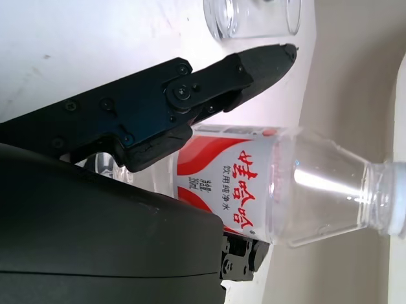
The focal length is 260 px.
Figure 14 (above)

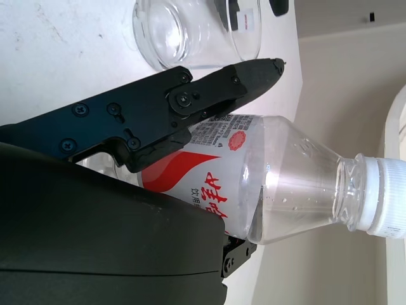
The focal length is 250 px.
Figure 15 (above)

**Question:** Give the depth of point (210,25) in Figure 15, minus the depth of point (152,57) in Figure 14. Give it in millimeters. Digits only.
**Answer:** 71

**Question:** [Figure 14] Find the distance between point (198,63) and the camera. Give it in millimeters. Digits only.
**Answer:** 252

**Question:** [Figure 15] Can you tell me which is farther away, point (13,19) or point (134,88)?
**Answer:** point (13,19)

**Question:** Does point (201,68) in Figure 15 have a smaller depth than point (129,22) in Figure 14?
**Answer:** no

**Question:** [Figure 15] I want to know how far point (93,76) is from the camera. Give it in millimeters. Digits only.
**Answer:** 163

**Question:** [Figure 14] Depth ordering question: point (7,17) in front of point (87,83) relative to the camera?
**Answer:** yes

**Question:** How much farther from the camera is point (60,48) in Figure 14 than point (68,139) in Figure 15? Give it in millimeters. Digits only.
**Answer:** 75

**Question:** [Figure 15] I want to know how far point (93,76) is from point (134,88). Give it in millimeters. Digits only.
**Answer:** 108

